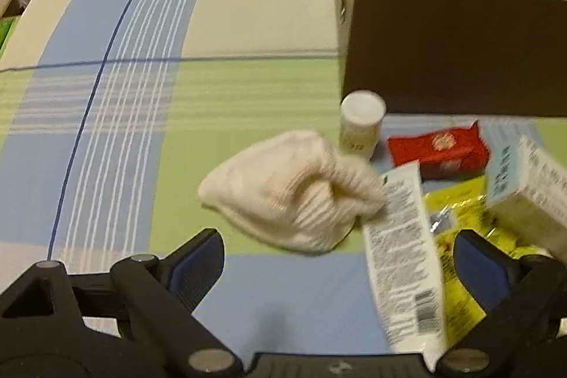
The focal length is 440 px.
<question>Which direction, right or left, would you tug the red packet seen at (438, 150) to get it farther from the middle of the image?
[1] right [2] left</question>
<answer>1</answer>
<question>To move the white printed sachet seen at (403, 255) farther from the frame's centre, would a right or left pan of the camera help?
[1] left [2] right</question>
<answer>1</answer>
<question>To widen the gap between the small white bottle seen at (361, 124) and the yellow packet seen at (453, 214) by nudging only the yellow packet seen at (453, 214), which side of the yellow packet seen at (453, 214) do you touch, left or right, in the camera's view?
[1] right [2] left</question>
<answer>2</answer>
